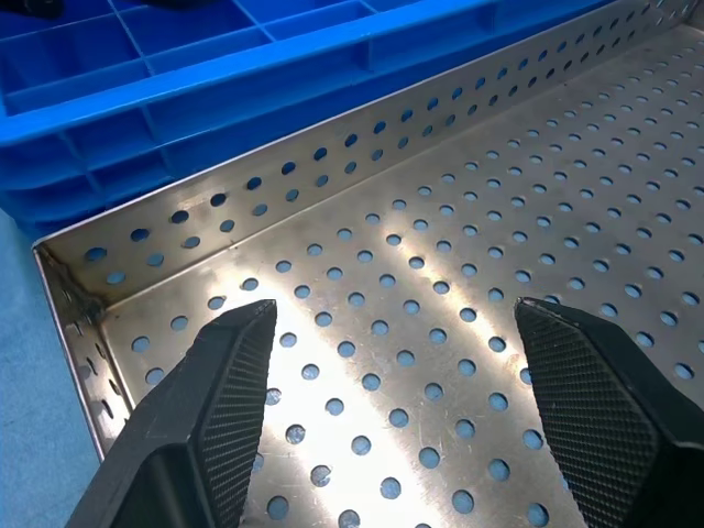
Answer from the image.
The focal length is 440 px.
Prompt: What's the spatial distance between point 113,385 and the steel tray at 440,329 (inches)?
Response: My estimate is 4.7 in.

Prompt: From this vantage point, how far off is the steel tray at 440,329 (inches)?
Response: I'd say 6.7 in.

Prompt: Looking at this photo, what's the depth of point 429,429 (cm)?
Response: 14.8 cm or so.

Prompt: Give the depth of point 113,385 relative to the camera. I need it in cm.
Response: Point 113,385 sits about 14.6 cm away.

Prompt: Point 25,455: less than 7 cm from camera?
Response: no

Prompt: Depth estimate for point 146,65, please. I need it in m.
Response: That's 0.218 m.

